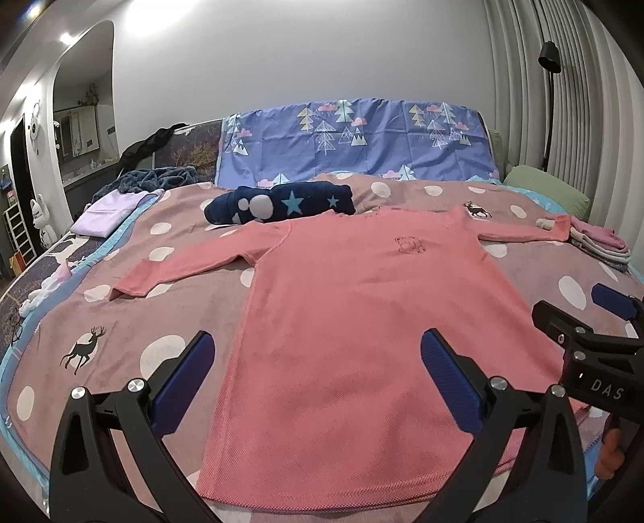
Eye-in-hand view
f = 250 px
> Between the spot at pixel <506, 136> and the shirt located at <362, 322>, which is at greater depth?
the spot at pixel <506, 136>
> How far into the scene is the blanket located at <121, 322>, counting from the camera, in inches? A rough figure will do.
around 12 in
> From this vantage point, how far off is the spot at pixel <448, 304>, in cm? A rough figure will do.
around 28 cm
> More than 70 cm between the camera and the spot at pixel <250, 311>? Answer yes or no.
no
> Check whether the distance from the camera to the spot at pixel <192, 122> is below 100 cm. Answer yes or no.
no
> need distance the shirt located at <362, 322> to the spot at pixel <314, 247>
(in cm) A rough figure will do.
around 19 cm
